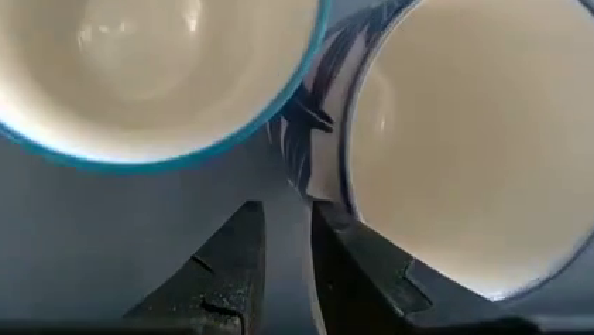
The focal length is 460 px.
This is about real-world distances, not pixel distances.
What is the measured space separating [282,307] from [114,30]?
0.481ft

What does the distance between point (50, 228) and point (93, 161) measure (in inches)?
4.58

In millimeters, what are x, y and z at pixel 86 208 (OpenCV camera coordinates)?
(-90, 18, 190)

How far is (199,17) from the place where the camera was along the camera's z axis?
7.00 inches

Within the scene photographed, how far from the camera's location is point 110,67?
6.84 inches

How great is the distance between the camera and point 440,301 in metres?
0.06

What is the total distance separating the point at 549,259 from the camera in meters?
0.13

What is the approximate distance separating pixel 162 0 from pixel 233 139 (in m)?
0.10

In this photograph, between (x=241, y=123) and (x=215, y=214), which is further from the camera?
(x=215, y=214)

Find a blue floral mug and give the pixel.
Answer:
[483,137]

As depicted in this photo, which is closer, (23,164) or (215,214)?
(23,164)

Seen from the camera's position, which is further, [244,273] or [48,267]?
[48,267]

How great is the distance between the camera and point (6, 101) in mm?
88

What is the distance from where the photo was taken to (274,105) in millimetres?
103

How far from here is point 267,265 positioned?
221 millimetres

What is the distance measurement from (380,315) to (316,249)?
33 millimetres

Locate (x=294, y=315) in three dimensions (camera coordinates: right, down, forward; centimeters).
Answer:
(-0.2, 7.2, 22.8)

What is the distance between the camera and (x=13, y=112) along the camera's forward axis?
0.287ft
